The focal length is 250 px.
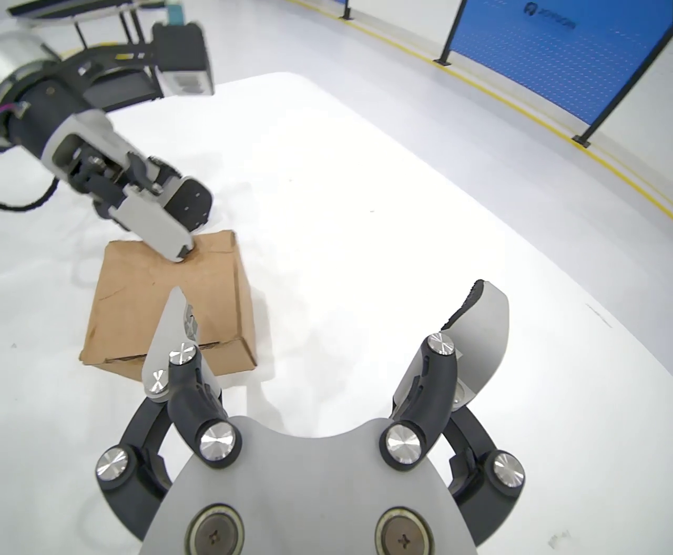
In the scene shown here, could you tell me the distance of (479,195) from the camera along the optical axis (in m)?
1.36

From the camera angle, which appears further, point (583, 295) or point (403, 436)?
point (583, 295)

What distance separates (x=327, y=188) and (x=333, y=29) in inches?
126.50

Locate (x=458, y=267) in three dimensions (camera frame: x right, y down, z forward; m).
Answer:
(0.155, -0.007, 0.270)

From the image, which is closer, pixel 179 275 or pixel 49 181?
pixel 179 275

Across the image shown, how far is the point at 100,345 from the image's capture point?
0.14m

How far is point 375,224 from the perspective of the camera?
29.4 cm

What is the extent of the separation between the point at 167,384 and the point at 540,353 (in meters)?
0.30

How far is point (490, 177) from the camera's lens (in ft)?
4.72

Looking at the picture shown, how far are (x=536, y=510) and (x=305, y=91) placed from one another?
599 millimetres

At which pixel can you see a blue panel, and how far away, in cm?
(557, 57), 157.3 cm

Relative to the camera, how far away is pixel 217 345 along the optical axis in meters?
0.15

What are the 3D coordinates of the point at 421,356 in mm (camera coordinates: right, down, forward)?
(33, 26, 79)

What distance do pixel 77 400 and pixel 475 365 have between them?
0.27 meters

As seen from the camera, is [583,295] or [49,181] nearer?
[583,295]

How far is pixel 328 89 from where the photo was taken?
5.916 ft

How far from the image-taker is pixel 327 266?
0.26 metres

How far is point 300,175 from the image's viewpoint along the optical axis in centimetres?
32.7
